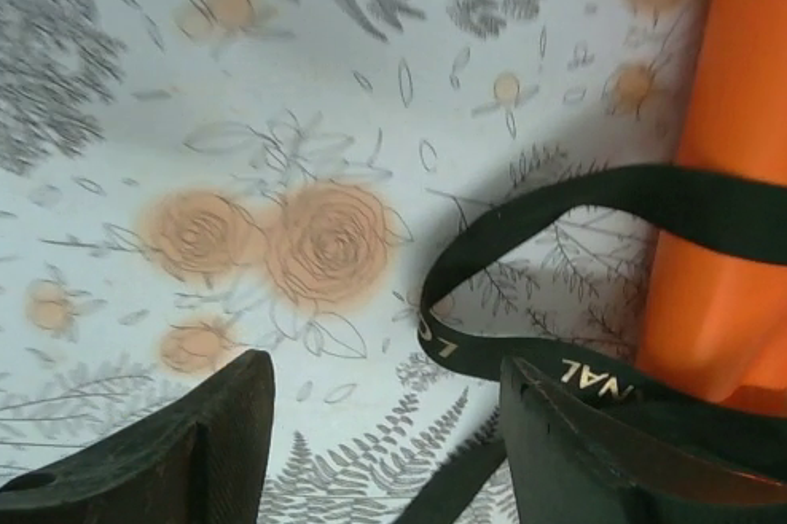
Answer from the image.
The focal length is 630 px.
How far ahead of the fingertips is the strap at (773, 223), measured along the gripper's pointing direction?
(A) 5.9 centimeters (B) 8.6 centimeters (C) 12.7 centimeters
A
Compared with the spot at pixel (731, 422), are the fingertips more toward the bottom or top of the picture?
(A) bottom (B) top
B
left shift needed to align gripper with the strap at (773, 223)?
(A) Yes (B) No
B
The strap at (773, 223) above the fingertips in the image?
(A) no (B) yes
B
